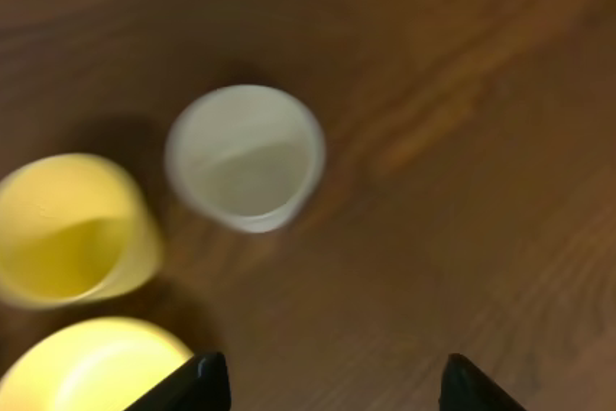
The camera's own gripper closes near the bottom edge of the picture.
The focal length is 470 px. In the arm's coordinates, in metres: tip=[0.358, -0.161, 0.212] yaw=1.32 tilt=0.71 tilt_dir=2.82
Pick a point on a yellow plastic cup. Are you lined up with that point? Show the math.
Yellow plastic cup: at (99, 363)
Spot straight below the gripper: (309, 367)
Offset right in the picture ≈ -0.132 m
Offset up in the picture ≈ 0.001 m
Picture right, in the arm's axes = (cos(yaw), sin(yaw)) = (cos(1.32), sin(1.32)) = (0.248, 0.969)
Picture up, in the arm's axes = (-sin(yaw), cos(yaw)) = (-0.969, 0.248)
Move = offset right × picture right + offset up × picture up = -0.132 × (0.248, 0.969) + 0.001 × (-0.969, 0.248) = (-0.034, -0.128) m
Target = tip + move = (0.358, -0.161) + (-0.034, -0.128) = (0.324, -0.289) m
Distance to move = √((-0.034)² + (-0.128)²) = 0.132 m
Lined up (within 0.02 m)? 0.132 ≥ 0.02, so no
